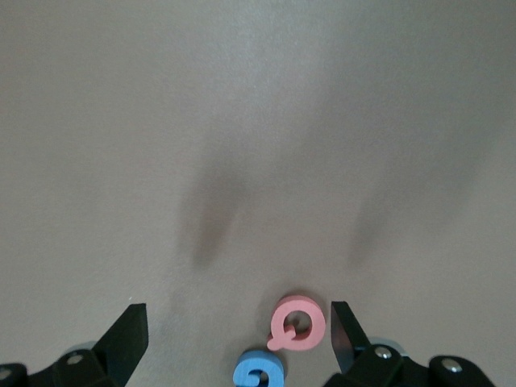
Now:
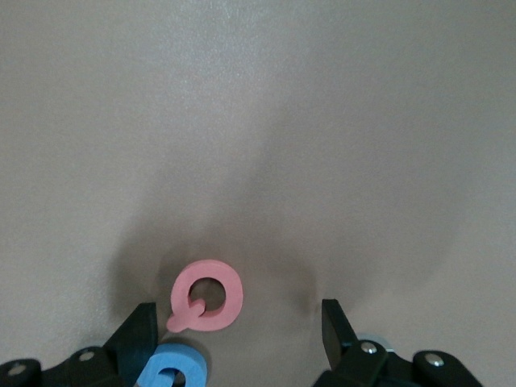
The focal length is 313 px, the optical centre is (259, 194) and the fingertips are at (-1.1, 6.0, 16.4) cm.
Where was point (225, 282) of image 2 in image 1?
[312, 314]
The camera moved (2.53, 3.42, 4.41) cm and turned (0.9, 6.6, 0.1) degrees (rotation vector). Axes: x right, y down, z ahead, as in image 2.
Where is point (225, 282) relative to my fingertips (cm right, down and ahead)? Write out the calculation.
Same point in image 1: (312, 314)
Lens distortion: small
Corrected for the turn = (312, 314) rotated by (-0.9, -6.6, -0.1) degrees = (276, 318)
Shift in x = 276 - 225 = 51 px
Pixels from centre = 276 - 259 = 17 px
Depth = (focal length · move right - pixels from centre · move ahead) / shift = (313 · 2.53 - 17 · 4.41) / 51 = (791.89 - 74.97) / 51 = 716.92 / 51 = 14.1 cm
Right of the camera = (x - centre x) · depth / focal length = (225 - 259) · 14.1 / 313 = -1.5 cm
Down from the camera = (y - centre y) · depth / focal length = (282 - 194) · 14.1 / 313 = 4.0 cm
From the fingertips = (right, down, depth) - fingertips = (-1.5, 4.0, 14.1) - (-1.1, 6.0, 16.4) = (-0.4, -2.0, -2.3) cm
Between the fingers? no
